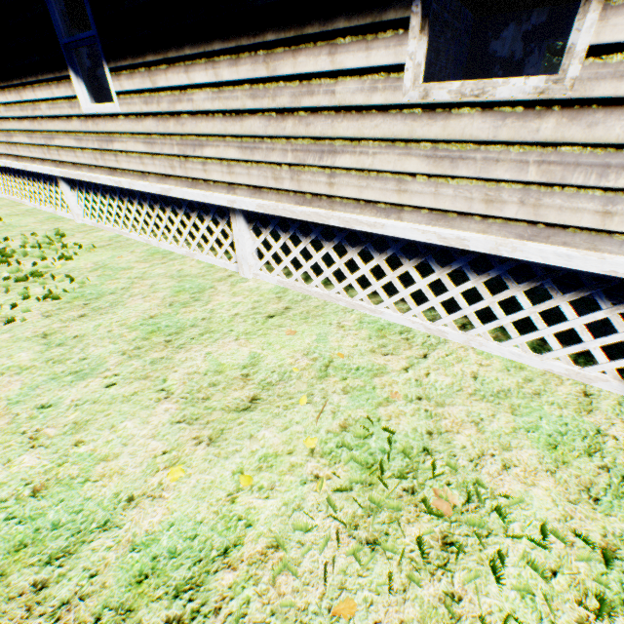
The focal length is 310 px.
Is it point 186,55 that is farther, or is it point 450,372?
point 186,55

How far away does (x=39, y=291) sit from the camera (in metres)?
4.09

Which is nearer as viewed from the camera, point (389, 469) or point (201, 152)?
point (389, 469)

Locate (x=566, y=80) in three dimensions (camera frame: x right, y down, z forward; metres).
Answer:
(1.49, -1.35, 1.82)

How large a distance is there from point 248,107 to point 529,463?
3.79 m

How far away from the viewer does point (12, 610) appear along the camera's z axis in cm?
142

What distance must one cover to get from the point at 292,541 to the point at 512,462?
1.44 m

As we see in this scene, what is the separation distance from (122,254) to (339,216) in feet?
13.2

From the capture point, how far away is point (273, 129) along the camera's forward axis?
10.0ft

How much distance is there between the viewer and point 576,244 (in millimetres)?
2141

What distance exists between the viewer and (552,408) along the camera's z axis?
236 cm

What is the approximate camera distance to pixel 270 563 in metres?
1.56

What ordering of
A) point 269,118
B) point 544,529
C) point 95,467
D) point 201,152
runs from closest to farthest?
1. point 544,529
2. point 95,467
3. point 269,118
4. point 201,152

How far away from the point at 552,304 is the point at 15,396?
437 cm

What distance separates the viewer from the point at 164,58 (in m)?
3.42

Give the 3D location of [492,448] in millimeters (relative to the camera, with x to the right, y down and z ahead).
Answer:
(1206, 907, 2080)

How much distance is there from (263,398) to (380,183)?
206cm

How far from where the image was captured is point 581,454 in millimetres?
2031

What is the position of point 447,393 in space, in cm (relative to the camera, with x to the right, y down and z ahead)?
(108, 65, 249)

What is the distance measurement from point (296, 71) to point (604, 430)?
144 inches

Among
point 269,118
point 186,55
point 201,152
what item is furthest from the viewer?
point 201,152

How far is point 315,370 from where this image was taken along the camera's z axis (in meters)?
2.74

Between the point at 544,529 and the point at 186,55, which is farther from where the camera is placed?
the point at 186,55
